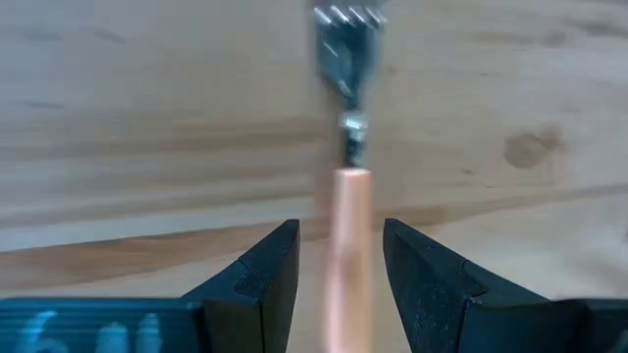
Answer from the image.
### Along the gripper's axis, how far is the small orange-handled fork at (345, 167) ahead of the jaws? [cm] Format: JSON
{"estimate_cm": 2.5}

